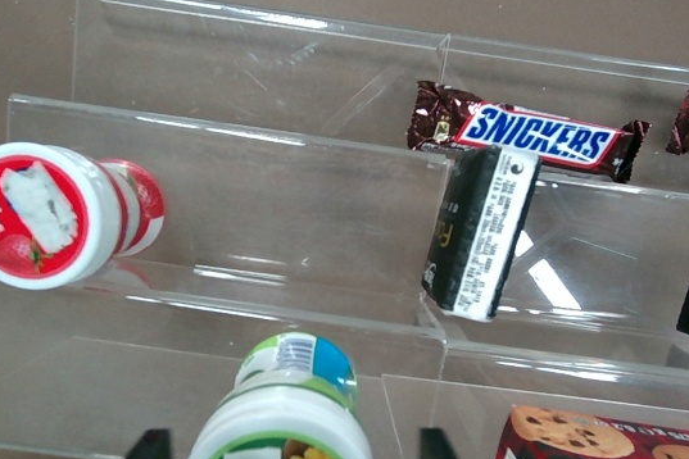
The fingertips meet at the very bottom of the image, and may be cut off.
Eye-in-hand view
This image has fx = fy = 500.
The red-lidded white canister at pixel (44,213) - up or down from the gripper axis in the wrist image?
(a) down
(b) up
(b)
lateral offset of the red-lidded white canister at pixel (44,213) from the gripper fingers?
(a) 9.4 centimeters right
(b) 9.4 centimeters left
(b)
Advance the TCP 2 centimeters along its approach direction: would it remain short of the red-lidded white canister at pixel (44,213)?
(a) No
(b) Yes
(b)
